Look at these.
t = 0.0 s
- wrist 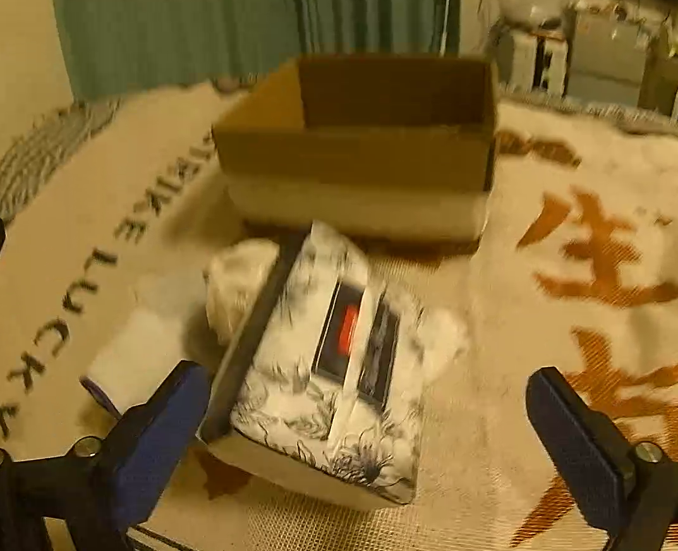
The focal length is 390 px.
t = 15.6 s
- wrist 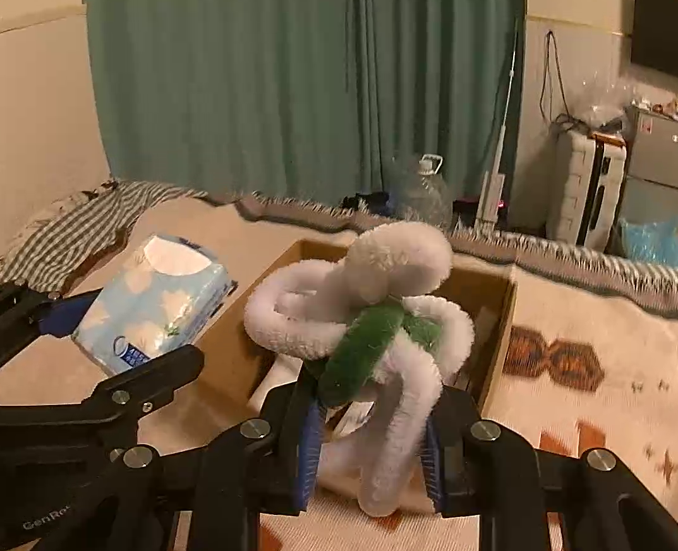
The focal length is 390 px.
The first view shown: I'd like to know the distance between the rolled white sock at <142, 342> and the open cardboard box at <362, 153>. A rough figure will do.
~19 centimeters
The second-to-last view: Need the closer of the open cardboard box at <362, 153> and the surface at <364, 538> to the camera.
the surface at <364, 538>
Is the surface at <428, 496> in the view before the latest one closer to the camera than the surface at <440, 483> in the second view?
no
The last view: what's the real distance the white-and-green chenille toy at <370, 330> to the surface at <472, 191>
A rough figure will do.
~218 centimeters
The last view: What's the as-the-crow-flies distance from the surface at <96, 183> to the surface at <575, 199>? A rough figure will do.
~173 centimeters
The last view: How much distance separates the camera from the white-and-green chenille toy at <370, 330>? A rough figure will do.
~10 centimeters
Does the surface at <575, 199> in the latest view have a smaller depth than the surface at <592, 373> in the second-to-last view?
no
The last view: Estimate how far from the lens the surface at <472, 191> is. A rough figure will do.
~208 centimeters
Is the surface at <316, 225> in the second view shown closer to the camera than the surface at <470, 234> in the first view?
no
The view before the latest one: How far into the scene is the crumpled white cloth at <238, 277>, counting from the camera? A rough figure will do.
~21 centimeters
